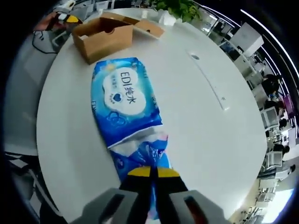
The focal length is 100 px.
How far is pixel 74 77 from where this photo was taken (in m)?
0.185

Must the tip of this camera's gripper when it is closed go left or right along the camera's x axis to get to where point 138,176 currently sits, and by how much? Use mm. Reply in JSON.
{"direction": "left", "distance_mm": 26}

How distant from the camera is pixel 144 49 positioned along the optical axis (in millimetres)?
272

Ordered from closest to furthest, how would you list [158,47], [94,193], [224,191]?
1. [94,193]
2. [224,191]
3. [158,47]

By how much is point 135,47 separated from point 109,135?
301mm

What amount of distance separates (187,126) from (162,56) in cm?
24.2

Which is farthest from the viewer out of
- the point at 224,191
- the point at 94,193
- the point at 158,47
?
the point at 158,47

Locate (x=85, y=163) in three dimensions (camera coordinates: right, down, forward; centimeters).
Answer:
(-13.0, 8.2, 14.0)

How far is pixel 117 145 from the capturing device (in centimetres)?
13.7

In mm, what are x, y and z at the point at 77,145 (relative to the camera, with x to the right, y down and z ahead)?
(-149, 48, 146)

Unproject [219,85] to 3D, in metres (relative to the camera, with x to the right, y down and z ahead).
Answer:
(0.253, -0.136, 0.307)

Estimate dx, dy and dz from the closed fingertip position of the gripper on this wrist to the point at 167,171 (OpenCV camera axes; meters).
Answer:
(0.003, 0.000, -0.033)

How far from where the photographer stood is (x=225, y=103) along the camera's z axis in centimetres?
28.4

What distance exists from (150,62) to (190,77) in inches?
5.14

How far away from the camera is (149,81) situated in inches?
7.34

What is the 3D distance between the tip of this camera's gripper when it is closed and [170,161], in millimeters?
62

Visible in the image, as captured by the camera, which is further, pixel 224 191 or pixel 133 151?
pixel 224 191

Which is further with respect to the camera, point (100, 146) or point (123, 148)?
point (100, 146)

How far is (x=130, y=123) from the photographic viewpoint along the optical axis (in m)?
0.152

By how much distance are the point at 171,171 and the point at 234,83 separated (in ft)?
1.874

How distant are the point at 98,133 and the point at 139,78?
133 millimetres

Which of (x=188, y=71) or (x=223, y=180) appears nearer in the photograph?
(x=223, y=180)

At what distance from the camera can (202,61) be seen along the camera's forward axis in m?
0.339

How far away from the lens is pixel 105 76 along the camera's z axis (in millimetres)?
165

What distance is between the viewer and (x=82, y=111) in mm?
169

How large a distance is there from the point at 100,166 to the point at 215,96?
0.370 meters

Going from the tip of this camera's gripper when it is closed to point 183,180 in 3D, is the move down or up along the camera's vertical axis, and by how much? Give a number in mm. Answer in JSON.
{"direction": "down", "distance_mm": 70}
